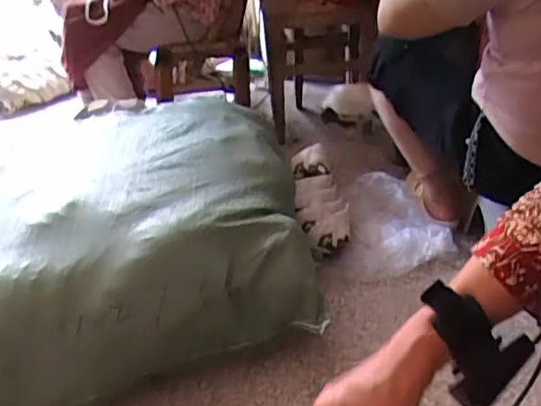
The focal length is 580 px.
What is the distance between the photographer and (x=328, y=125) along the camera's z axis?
5.864 feet

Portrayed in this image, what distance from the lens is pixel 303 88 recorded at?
2.49m

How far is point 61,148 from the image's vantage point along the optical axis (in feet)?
4.50

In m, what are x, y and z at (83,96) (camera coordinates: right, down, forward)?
(-0.682, -0.389, 2.205)

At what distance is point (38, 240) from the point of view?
3.486 ft

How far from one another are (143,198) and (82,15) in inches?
45.30

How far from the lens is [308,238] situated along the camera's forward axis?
1324 millimetres

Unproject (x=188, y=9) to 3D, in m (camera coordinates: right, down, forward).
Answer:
(-0.302, -0.718, 2.200)

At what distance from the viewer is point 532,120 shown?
106.8 cm

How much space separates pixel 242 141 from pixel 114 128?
0.32 meters

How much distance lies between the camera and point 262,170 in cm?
131.8

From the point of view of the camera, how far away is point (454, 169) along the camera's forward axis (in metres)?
1.33

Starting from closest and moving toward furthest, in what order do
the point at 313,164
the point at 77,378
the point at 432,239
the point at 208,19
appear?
the point at 77,378 → the point at 432,239 → the point at 313,164 → the point at 208,19

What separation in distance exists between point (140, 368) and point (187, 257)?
20.6 cm

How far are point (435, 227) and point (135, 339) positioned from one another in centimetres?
75.4

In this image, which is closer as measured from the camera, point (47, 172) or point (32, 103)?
point (47, 172)

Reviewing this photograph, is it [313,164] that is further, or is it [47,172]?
[313,164]

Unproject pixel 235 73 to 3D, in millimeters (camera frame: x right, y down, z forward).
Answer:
(-148, -559, 2547)

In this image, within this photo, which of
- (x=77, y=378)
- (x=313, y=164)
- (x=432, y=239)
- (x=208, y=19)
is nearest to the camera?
(x=77, y=378)

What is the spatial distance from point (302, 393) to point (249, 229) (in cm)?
32.1

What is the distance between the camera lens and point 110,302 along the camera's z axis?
99.5 centimetres

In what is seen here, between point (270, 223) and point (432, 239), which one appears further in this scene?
point (432, 239)

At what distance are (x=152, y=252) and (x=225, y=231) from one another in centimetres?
14.0
